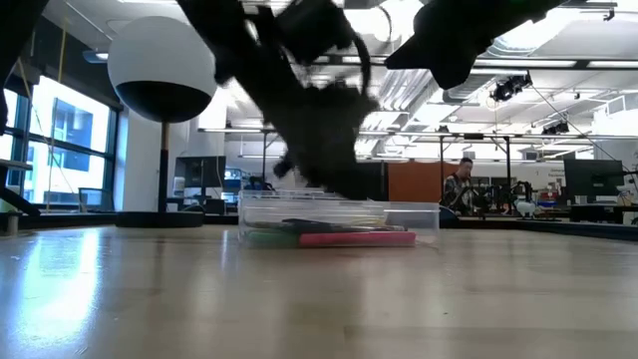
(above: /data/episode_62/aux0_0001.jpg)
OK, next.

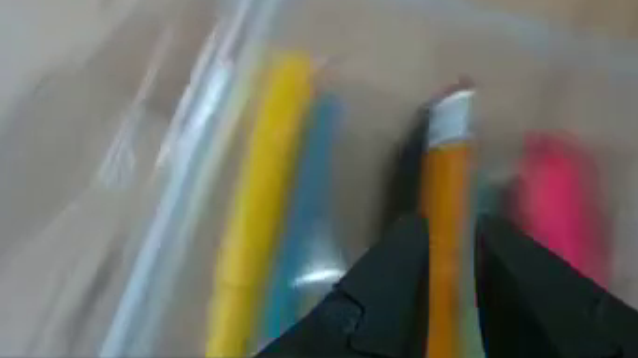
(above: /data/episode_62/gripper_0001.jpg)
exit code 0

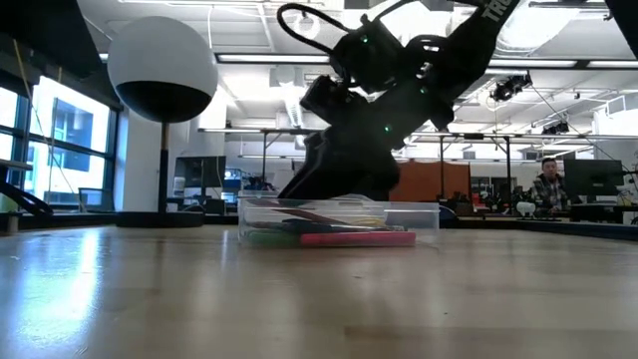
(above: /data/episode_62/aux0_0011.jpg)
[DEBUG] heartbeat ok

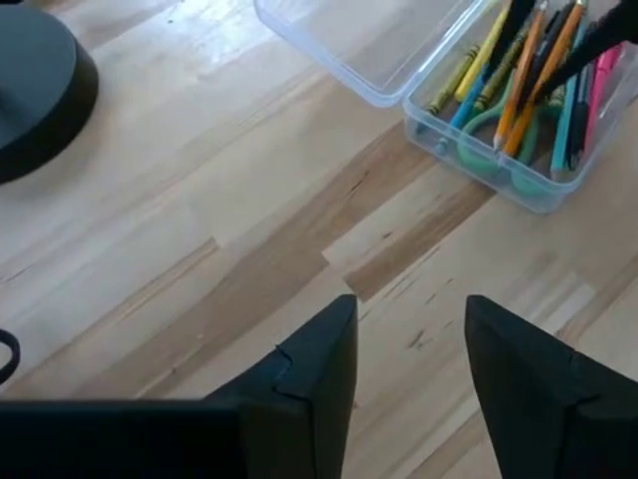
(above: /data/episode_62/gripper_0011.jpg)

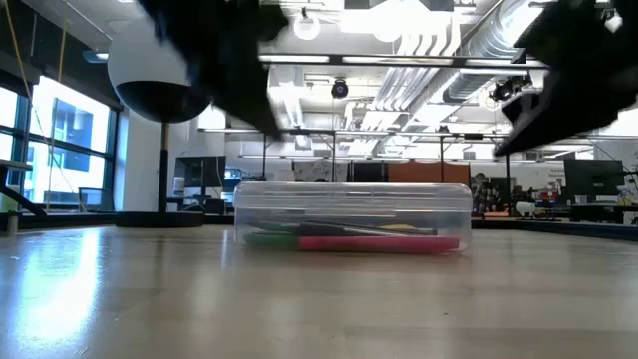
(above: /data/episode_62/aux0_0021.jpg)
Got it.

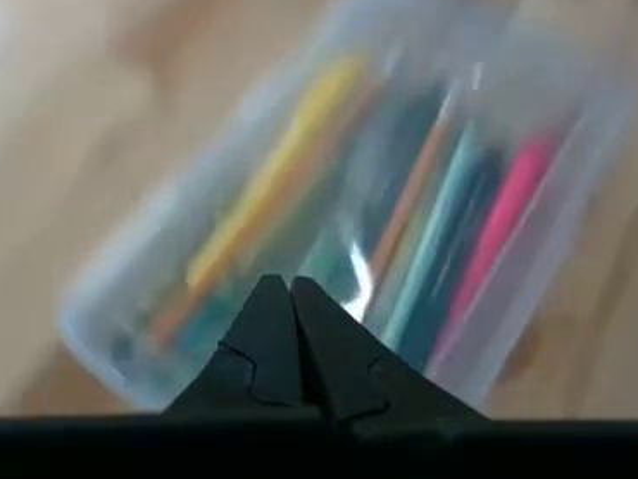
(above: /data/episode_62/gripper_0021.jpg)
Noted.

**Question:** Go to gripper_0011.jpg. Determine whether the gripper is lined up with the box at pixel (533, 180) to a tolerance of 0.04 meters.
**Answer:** No.

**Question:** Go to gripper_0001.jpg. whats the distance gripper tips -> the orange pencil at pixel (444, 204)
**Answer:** The Euclidean distance from the gripper fingertips to the orange pencil at pixel (444, 204) is 0.048 meters.

